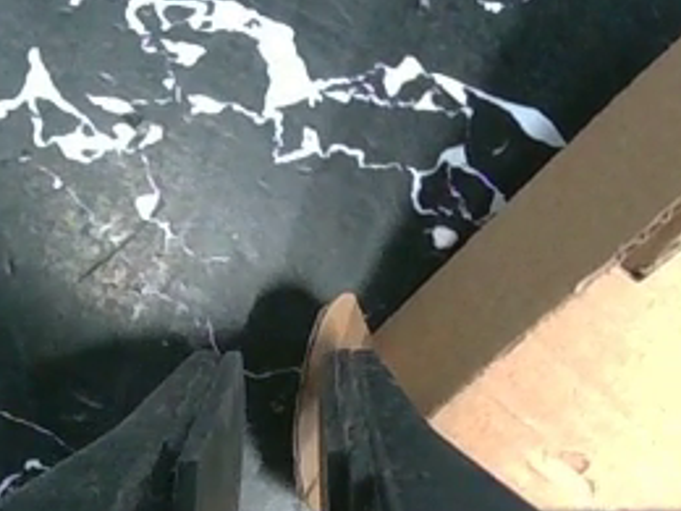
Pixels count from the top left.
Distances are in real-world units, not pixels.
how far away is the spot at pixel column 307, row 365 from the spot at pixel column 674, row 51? 73 mm
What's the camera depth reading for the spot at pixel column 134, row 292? 158 mm
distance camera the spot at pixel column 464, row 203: 179 mm
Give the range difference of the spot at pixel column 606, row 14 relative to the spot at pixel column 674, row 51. 40 mm
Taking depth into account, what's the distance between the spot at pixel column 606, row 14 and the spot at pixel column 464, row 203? 45 mm
